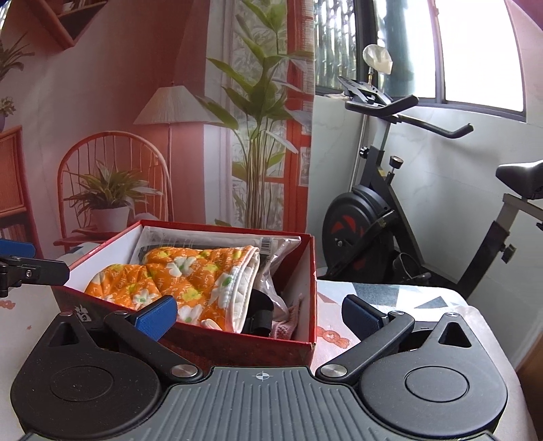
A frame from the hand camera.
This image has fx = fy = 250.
**Question:** Give me the range from the camera to the spot at column 162, row 228.
**Answer:** 41.0 cm

**Question:** Depth to the spot at column 385, row 178, please.
**Answer:** 88.6 cm

**Question:** What's the distance from my viewpoint to the spot at column 302, row 313?
**Answer:** 24.8 cm

**Question:** i need the depth for the spot at column 284, row 371
**Answer:** 5.8 cm

**Question:** In terms of depth, which comes first from the camera: the spot at column 153, row 234 or the spot at column 87, row 180?
**Answer:** the spot at column 153, row 234

**Question:** Is the spot at column 55, row 190 more than 28 cm from where the picture was taken? Answer yes or no.
**Answer:** yes

**Question:** Calculate the distance from the spot at column 153, row 234 to the spot at column 162, row 228.
**Answer:** 1.9 cm

